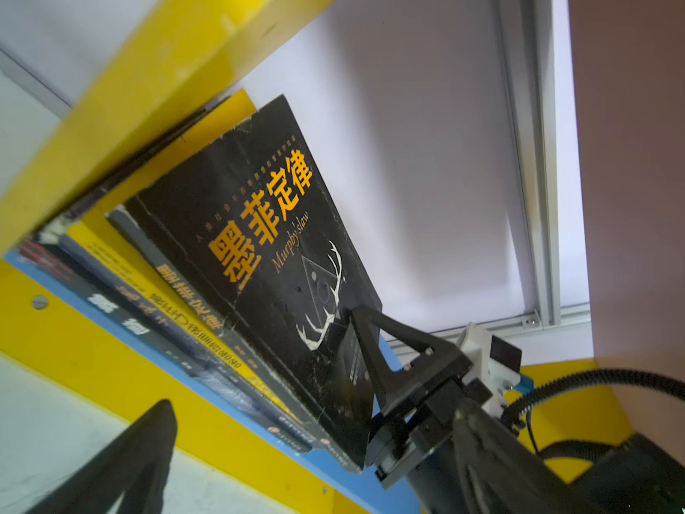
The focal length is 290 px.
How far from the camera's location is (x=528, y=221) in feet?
1.30

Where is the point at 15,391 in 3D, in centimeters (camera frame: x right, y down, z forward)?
(-23.5, 9.0, 18.8)

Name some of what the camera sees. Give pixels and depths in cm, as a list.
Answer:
- leaning books (182, 320): 13.1 cm
- black book (271, 267): 16.4 cm

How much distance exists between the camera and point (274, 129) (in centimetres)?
18.8

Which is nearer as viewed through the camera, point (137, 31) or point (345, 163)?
point (137, 31)

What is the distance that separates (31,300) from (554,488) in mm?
310

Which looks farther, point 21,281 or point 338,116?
point 338,116

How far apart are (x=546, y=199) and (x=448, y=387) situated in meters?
0.28

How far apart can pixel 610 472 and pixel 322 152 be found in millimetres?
320

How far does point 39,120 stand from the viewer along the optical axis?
243 mm

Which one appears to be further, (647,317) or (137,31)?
(647,317)

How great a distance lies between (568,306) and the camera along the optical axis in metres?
0.59

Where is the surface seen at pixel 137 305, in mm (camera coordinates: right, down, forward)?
(-96, 21, 128)

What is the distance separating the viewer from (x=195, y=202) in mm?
126

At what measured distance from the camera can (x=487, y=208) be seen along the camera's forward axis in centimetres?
40.7

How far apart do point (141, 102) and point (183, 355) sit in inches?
4.83

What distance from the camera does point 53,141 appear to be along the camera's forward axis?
2.90 inches

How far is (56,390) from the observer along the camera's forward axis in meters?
0.21
